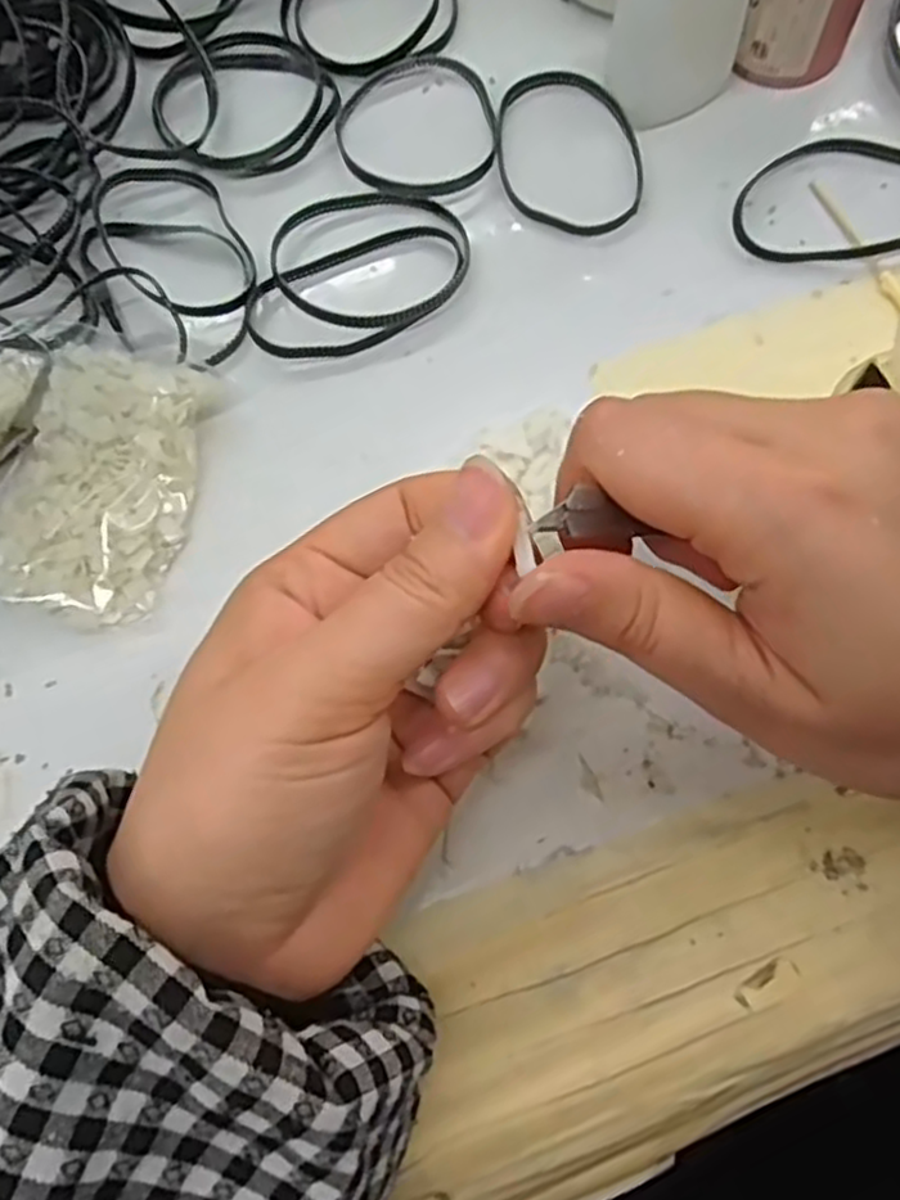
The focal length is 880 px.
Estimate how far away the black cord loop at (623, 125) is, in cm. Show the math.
Edges: (568, 71), (569, 234)
Actual size ≈ 5.6 cm
Size in the image = sqrt((569 - 568)^2 + (234 - 71)^2) = 163 px
Distance = focal length * actual size / size in the image = 880 * 5.6 / 163 = 30.2 cm
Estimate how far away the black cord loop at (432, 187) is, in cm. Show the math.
Edges: (334, 126), (497, 126)
Actual size ≈ 5.7 cm
Size in the image = 497 - 334 = 163 px
Distance = focal length * actual size / size in the image = 880 * 5.7 / 163 = 30.8 cm
